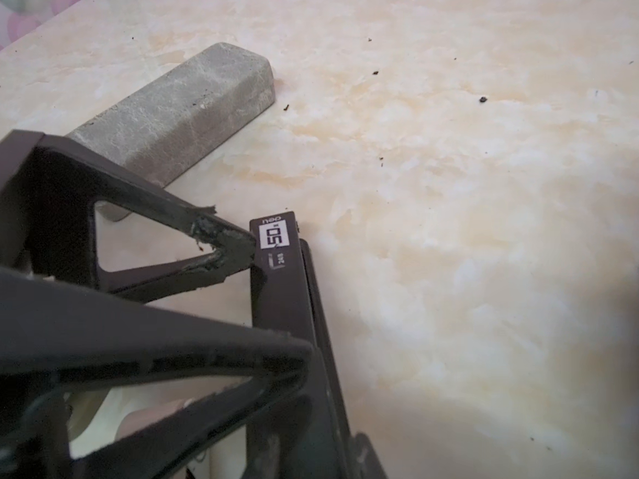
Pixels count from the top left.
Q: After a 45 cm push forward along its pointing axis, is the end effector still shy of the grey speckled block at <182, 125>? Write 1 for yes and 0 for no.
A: 0
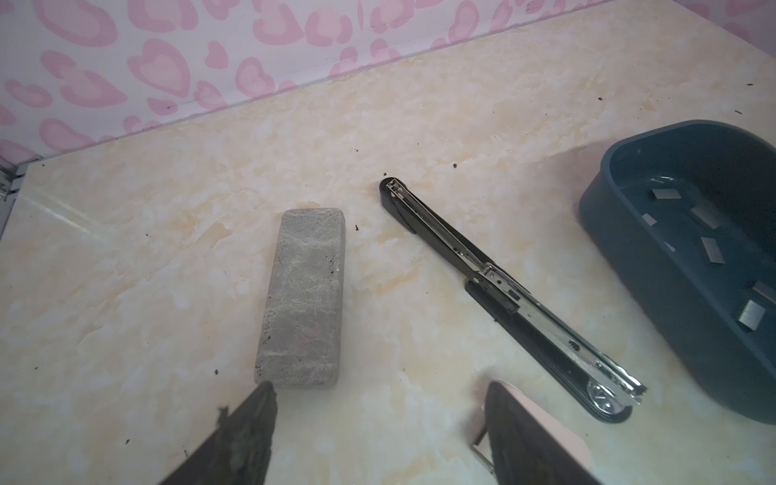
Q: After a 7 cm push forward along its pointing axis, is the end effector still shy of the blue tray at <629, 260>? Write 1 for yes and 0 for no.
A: 1
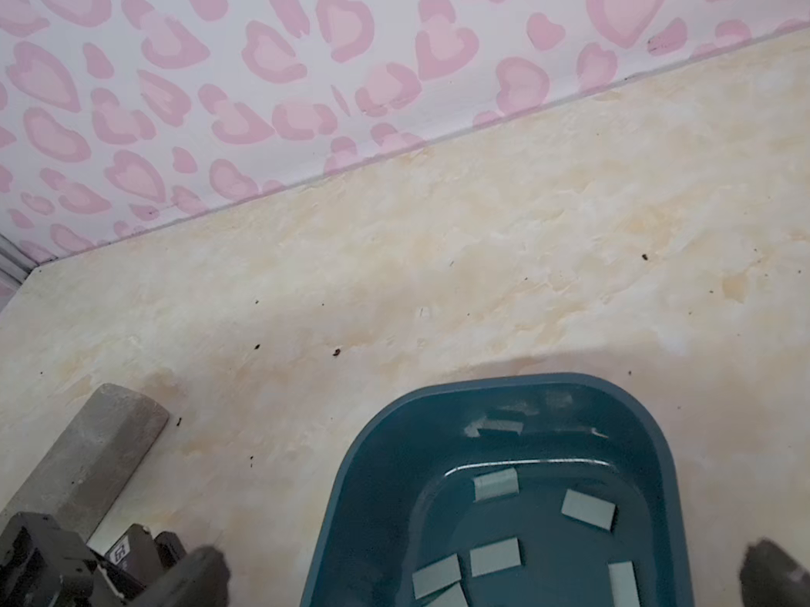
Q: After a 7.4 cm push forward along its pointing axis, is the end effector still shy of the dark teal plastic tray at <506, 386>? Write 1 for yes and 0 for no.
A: 1
